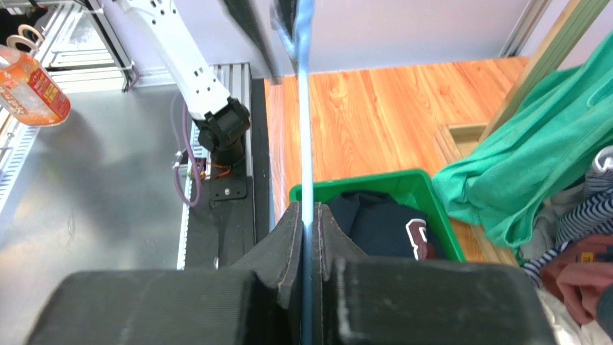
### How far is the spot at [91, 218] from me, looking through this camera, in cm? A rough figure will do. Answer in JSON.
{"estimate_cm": 59}

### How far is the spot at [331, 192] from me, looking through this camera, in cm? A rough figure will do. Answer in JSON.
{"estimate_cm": 56}

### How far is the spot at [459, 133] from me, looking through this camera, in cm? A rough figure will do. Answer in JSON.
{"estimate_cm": 66}

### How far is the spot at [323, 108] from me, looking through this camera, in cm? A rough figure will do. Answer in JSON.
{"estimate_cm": 75}

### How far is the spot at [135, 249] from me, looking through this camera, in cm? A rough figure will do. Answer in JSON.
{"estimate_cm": 55}

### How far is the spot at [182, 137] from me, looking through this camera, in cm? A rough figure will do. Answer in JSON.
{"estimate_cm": 70}

